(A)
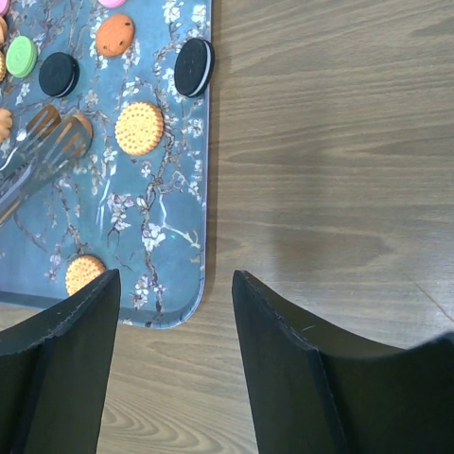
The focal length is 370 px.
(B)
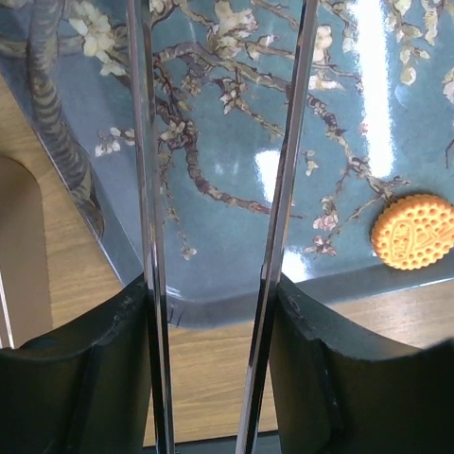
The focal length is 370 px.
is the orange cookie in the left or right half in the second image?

right

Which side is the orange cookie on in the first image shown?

left

